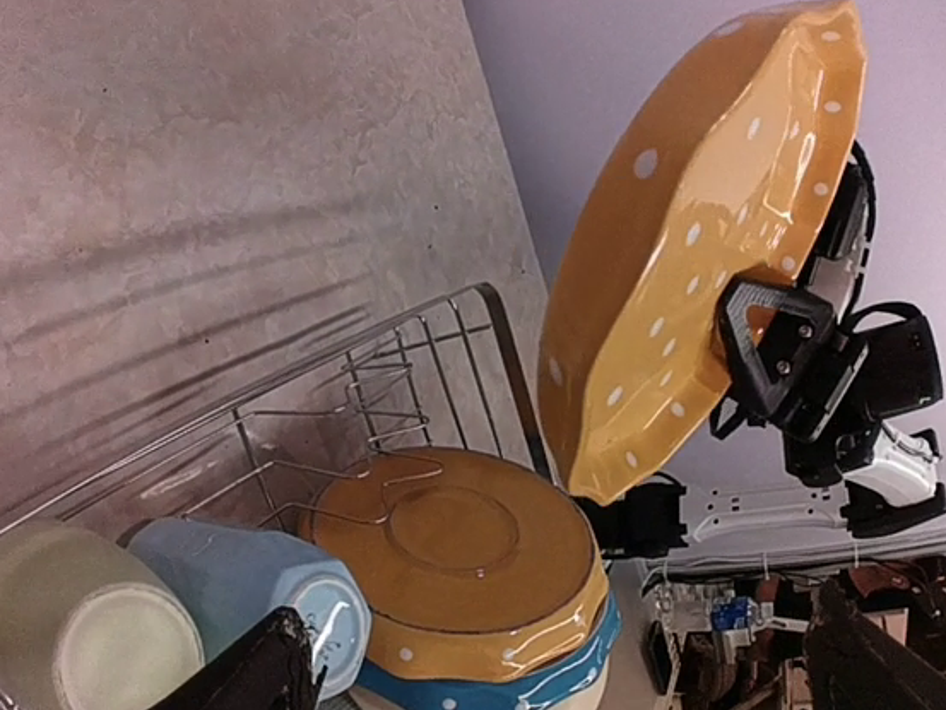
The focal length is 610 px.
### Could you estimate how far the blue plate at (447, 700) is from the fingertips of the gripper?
Roughly 222 millimetres.

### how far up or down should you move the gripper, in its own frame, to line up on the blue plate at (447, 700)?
Down by 193 millimetres.

